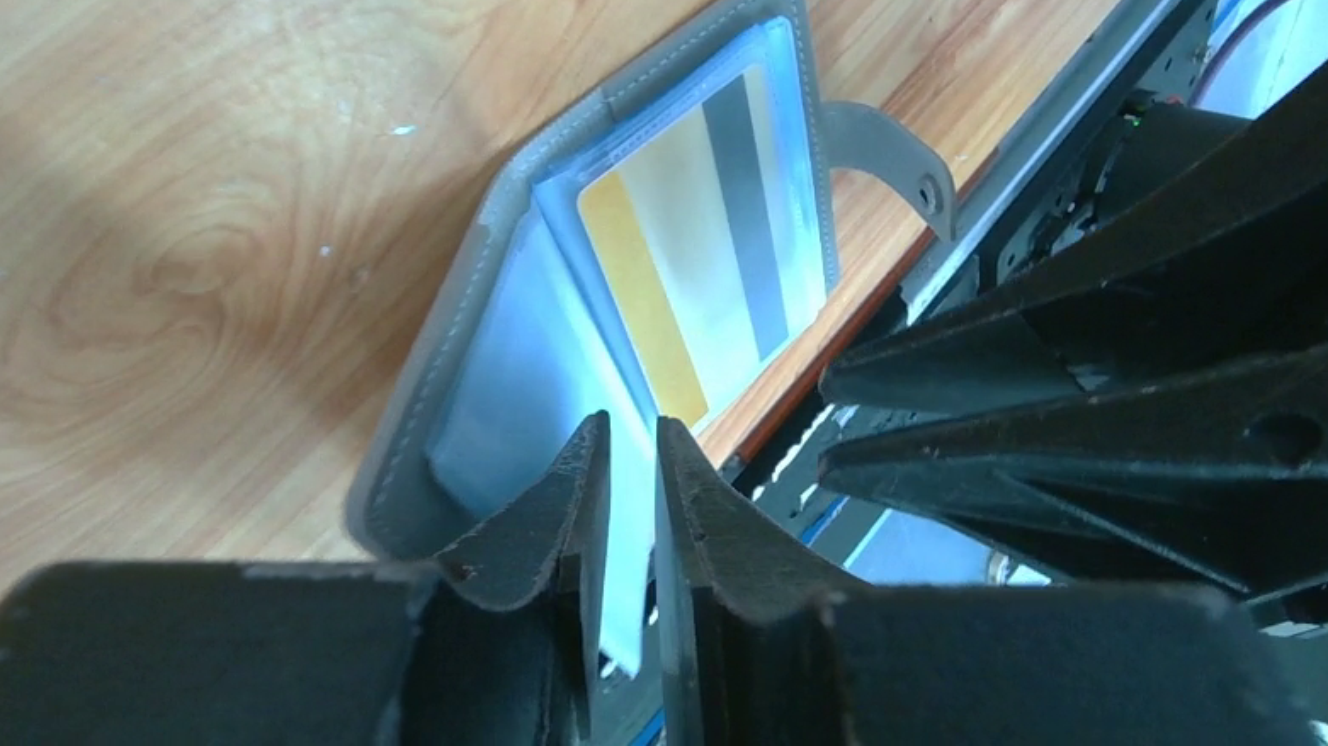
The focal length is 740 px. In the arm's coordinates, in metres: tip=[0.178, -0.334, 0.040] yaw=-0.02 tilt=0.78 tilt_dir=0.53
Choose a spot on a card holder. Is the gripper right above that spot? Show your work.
Card holder: at (407, 515)
Going straight down, the gripper lands at: (568, 386)
Error right in the image ~ -0.041 m
Error up in the image ~ -0.015 m
Image right, in the arm's axes = (cos(yaw), sin(yaw)) = (cos(-0.02), sin(-0.02)) = (1.000, -0.020)
Image up, in the arm's axes = (-sin(yaw), cos(yaw)) = (0.020, 1.000)
Move = error right * image right + error up * image up = -0.041 * (1.000, -0.020) + (-0.015) * (0.020, 1.000) = (-0.041, -0.014) m
Target = tip + move = (0.178, -0.334) + (-0.041, -0.014) = (0.137, -0.348) m
Distance to move = sqrt((-0.041)**2 + (-0.014)**2) = 0.043 m
Lined up (within 0.02 m)? 0.043 >= 0.02, so no
